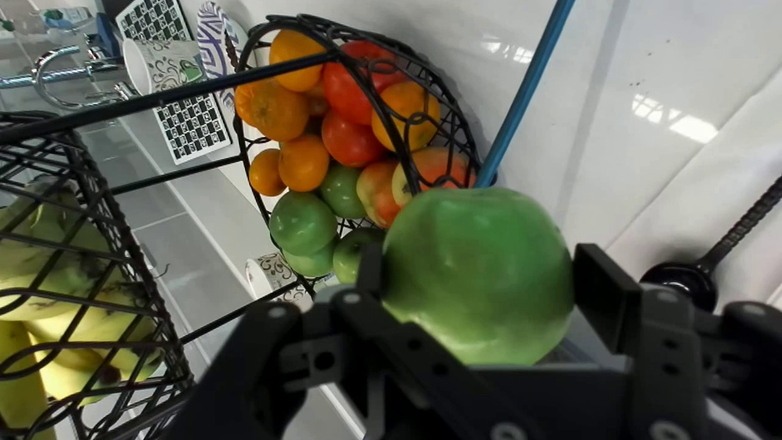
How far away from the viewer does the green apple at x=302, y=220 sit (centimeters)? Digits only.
44

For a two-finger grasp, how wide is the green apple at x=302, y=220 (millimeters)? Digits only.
65

